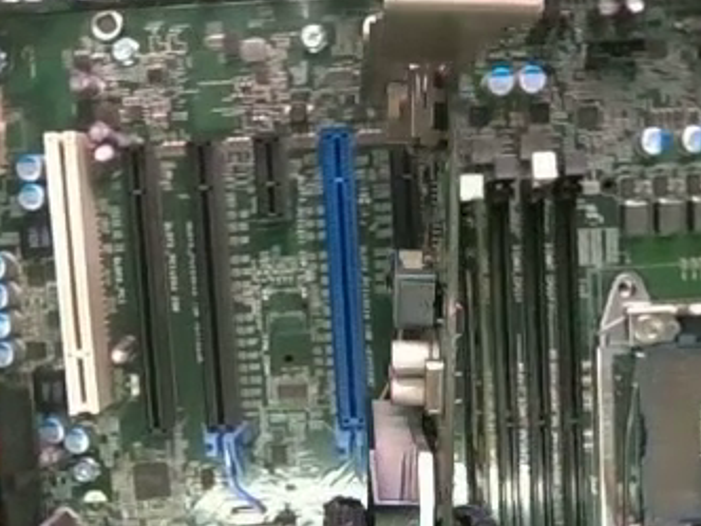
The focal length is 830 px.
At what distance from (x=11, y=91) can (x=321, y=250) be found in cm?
10.8

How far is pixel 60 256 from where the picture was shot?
9.91 inches

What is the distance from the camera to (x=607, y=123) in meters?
0.255

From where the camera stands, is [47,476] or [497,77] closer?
[497,77]

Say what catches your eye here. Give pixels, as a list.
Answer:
- thin dark silver-bracketed gpu [412,393]

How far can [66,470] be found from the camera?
10.58 inches

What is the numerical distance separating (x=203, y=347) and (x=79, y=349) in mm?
37

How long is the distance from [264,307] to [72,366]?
6.1cm

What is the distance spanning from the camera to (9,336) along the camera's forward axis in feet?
0.854

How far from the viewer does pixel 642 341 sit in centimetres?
25.3

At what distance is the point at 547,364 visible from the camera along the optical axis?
0.260m

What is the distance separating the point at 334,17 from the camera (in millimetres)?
256

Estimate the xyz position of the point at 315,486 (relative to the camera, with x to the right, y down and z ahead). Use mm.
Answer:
(-11, 72, 267)

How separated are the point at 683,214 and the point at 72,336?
0.190 metres

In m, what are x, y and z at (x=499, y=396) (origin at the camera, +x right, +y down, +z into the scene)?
(0.047, 0.042, 0.260)

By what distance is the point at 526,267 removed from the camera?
0.842 feet
